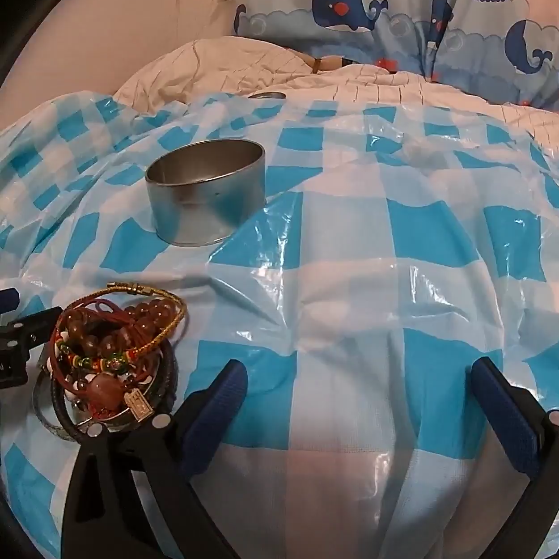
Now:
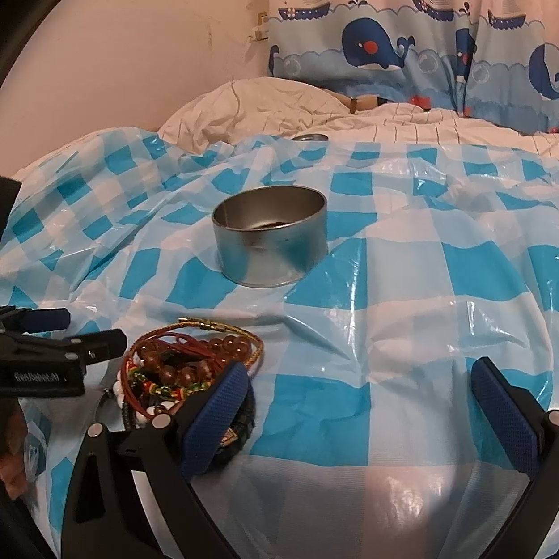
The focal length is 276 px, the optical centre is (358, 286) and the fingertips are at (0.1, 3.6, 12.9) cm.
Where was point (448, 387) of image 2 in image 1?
[382, 361]
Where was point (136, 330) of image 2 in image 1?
[70, 300]
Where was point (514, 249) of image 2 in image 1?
[468, 211]
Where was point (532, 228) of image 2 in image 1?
[490, 189]
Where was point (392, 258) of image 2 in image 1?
[330, 214]
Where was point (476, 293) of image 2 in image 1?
[421, 256]
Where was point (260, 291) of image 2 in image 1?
[190, 250]
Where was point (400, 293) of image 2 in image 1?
[336, 253]
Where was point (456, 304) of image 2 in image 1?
[397, 268]
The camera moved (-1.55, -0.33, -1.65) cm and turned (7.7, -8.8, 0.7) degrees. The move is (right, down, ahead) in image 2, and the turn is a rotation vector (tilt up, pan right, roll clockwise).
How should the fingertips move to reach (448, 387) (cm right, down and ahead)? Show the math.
Same point in image 1: (382, 361)
Lens distortion: too large to triangulate
Depth ≈ 11.9 cm
Right of the camera ≈ 4.2 cm
Down from the camera ≈ 4.8 cm
From the fingertips = (right, down, depth) − fingertips = (4.2, 4.8, 11.9) − (0.1, 3.6, 12.9) = (4.1, 1.2, -1.0) cm
Would the fingertips close on that exact spot? maybe
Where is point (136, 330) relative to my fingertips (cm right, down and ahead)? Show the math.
Same point in image 1: (70, 300)
Lens distortion: too large to triangulate
Depth ≈ 17.0 cm
Right of the camera ≈ -18.3 cm
Down from the camera ≈ 3.7 cm
From the fingertips = (right, down, depth) − fingertips = (-18.3, 3.7, 17.0) − (0.1, 3.6, 12.9) = (-18.4, 0.1, 4.1) cm
Would the fingertips close on that exact spot? no
